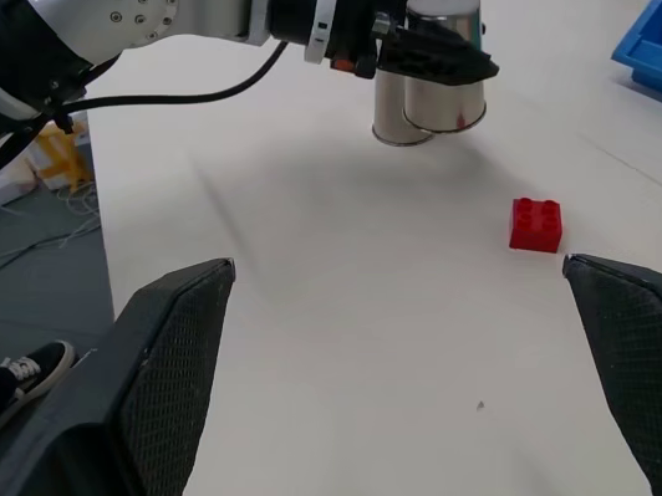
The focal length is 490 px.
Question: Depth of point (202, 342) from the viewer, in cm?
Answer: Maybe 8.5 cm.

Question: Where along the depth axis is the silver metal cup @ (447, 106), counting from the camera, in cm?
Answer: Roughly 31.6 cm.

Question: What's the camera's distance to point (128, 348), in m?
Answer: Roughly 0.067 m from the viewpoint.

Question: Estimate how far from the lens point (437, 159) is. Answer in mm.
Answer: Roughly 396 mm from the viewpoint.

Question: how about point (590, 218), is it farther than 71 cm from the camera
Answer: No

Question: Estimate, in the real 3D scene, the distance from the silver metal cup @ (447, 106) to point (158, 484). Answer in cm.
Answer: The distance is about 29.5 cm.

